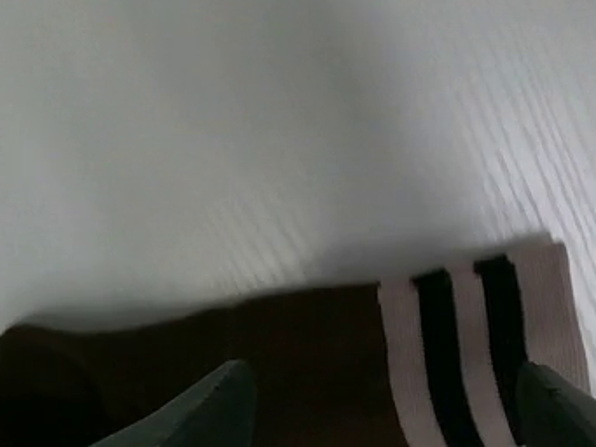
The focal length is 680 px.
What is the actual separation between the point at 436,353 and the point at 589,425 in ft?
0.36

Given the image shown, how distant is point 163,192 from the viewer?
0.713 ft

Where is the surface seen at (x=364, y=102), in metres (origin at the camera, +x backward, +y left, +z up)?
(-0.204, -0.020, 0.035)

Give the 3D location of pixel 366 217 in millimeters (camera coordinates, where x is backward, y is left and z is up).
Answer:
(-208, -21, 2)

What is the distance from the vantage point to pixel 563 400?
110 mm

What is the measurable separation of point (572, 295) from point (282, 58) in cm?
11.3

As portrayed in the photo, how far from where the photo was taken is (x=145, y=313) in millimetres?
224

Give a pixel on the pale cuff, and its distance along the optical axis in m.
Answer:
(476, 341), 0.204 m

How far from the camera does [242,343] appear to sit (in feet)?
0.71

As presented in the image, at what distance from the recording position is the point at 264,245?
21.5 centimetres

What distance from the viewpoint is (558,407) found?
11.1 cm

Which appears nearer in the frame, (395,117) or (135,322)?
(395,117)

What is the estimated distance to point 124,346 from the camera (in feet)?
0.73

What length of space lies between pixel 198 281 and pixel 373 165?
0.216ft

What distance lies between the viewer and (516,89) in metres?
0.20

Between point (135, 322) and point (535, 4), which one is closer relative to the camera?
point (535, 4)

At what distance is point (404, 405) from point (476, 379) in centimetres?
2.4
